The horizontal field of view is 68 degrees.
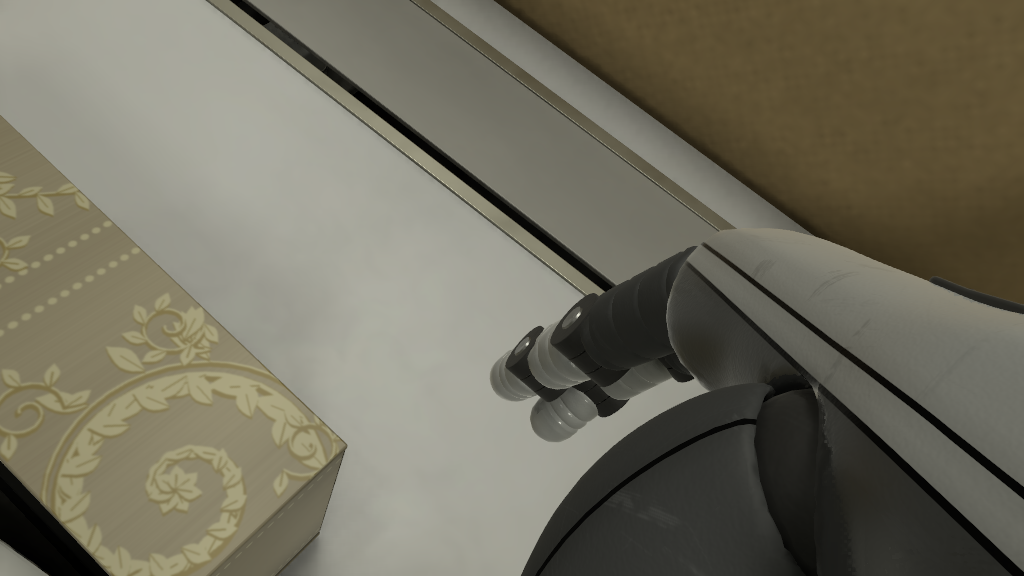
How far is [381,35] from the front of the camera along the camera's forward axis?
19.54 inches

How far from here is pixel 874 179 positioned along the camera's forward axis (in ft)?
1.576

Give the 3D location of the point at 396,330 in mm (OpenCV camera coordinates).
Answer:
(-59, 22, 390)

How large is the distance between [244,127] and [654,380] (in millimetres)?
321

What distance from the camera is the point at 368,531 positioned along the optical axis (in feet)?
1.098

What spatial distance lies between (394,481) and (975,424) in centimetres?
31.1

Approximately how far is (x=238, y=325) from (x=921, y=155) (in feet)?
1.306

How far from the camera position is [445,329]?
1.309 feet

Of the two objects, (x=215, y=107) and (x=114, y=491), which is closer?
(x=114, y=491)

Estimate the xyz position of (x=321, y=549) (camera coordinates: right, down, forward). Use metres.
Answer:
(-0.081, 0.112, 0.325)

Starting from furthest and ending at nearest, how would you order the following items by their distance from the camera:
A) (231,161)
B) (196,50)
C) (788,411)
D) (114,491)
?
(196,50) → (231,161) → (114,491) → (788,411)

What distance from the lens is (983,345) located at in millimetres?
69

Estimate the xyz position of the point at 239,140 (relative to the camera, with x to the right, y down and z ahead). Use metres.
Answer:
(-0.152, -0.082, 0.424)

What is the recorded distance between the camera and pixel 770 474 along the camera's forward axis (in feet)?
0.263

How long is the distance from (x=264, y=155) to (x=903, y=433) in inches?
15.95

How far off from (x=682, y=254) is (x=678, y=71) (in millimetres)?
400

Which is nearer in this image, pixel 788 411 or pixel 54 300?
pixel 788 411

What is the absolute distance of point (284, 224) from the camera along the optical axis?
40.4 centimetres

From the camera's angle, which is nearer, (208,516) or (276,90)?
(208,516)

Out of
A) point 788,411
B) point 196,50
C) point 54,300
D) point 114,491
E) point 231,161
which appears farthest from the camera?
point 196,50

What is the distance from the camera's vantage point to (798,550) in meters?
0.078

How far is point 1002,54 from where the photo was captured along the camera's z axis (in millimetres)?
398

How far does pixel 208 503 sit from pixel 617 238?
302 millimetres
